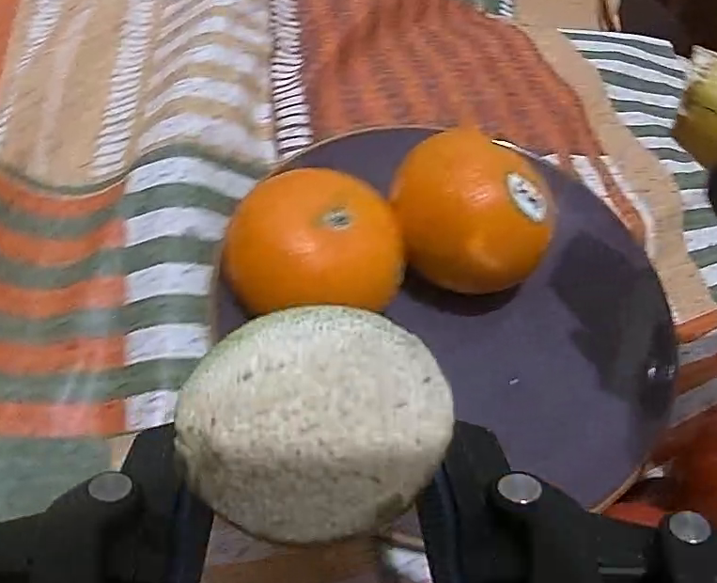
please estimate depth for the point at column 60, row 89
Answer in a sentence.
Answer:
The point at column 60, row 89 sits about 25.1 centimetres away.
How far back from the lens is the point at column 55, row 216? Tell me briefly.
Answer:
22.4 centimetres.
Quick sanity check: the point at column 338, row 500 more than 5 centimetres out from the camera? Yes or no?
Answer:
Yes
closer to camera: the point at column 602, row 200 or the point at column 594, row 554? Answer in a sentence.
Answer:
It looks like the point at column 594, row 554 is nearer.
How long would a straight line from the point at column 1, row 65 to the point at column 136, row 494 be? Tell me briefly.
Answer:
Approximately 28.3 centimetres.
Check: the point at column 1, row 65 nearer than 60 centimetres to camera? Yes or no?
Answer:
Yes
What's the range from the camera to the point at column 136, row 494? Answer in a sentence.
Answer:
The depth is 7.9 centimetres.
